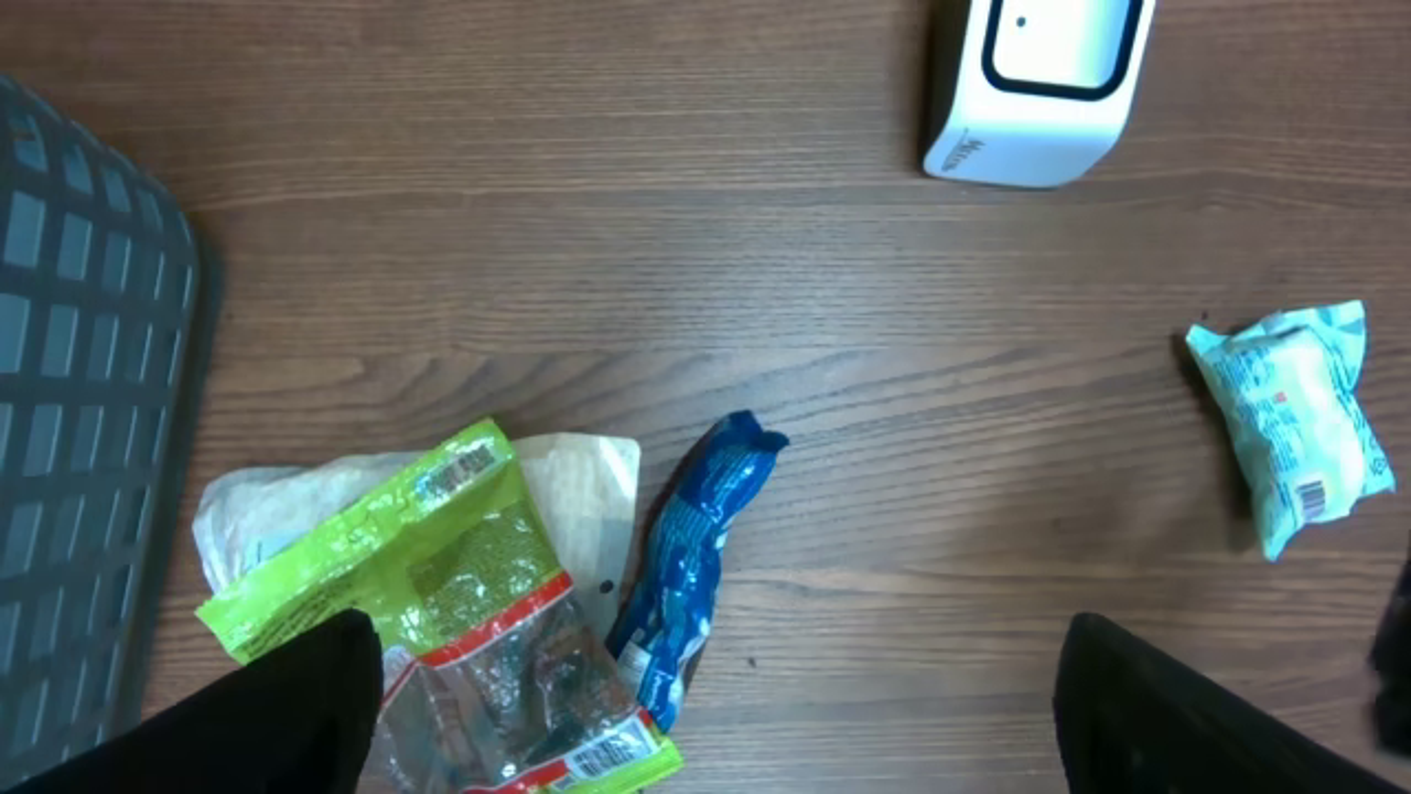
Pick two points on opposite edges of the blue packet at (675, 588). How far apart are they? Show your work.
Physical size: about 15.0 cm
Endpoints: (635, 690), (747, 411)
Size in the image = sqrt((747 - 635)^2 + (690 - 411)^2) = 301 px
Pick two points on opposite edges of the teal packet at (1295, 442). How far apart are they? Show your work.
Physical size: about 11.4 cm
Endpoints: (1272, 315), (1310, 523)
Size in the image = sqrt((1310 - 1272)^2 + (523 - 315)^2) = 211 px
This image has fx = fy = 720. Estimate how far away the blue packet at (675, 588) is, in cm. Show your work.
Depth = focal length * physical size / size in the image = 720 * 15.0 / 301 = 35.9 cm
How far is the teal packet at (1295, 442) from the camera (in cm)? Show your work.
Depth = focal length * physical size / size in the image = 720 * 11.4 / 211 = 38.9 cm
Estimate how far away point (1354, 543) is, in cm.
41.2
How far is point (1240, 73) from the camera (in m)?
0.421
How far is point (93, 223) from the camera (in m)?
0.269
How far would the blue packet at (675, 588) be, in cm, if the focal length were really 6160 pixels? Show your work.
Depth = focal length * physical size / size in the image = 6160 * 15.0 / 301 = 307.0 cm
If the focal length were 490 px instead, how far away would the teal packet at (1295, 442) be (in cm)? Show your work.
Depth = focal length * physical size / size in the image = 490 * 11.4 / 211 = 26.5 cm
